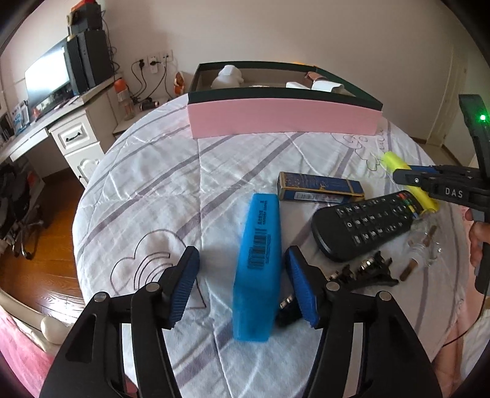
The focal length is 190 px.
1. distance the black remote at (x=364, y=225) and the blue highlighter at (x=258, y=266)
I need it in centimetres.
around 8.7 centimetres
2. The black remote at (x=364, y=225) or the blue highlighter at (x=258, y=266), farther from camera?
the black remote
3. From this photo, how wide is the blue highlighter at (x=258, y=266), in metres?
around 0.024 metres
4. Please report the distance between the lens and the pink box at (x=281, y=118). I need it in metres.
around 0.208 metres
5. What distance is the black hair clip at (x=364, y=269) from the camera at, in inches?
around 3.9 inches
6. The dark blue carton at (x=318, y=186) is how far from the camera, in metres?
around 0.142 metres
